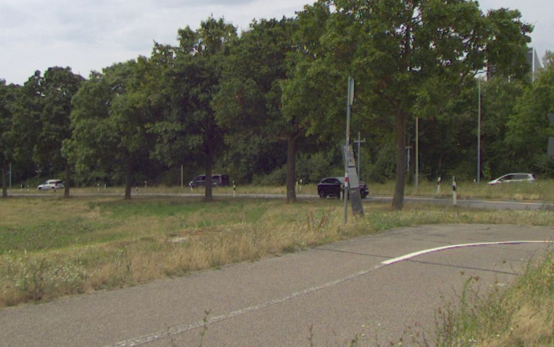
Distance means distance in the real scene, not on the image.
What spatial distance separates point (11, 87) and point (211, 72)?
38.5 metres

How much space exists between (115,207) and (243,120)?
15.4m

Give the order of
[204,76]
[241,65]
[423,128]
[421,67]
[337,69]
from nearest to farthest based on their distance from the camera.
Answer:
[337,69]
[421,67]
[241,65]
[204,76]
[423,128]

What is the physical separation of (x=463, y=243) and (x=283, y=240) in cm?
380

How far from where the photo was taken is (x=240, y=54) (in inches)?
1454

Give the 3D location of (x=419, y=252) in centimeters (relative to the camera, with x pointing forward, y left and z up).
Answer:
(1074, -229, -124)

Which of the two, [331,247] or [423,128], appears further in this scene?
[423,128]

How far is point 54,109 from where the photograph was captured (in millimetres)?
60543

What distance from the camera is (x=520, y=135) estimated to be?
69790 mm

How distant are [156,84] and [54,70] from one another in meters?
25.2

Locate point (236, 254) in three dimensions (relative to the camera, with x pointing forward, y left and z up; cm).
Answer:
(905, 59, -111)

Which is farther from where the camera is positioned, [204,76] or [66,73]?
[66,73]

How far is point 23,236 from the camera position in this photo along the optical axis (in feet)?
112

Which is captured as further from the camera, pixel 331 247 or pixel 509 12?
pixel 509 12

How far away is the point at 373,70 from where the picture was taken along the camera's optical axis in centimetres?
2357

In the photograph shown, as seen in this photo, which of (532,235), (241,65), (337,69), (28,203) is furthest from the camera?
(28,203)

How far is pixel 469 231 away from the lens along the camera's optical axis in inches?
592

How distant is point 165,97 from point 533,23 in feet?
80.8

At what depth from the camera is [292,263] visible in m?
8.81

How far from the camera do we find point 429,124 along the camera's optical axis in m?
50.3

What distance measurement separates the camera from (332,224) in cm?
1357

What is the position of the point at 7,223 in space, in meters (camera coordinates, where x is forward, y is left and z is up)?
(44.21, 19.73, -3.56)

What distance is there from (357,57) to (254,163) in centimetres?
5518
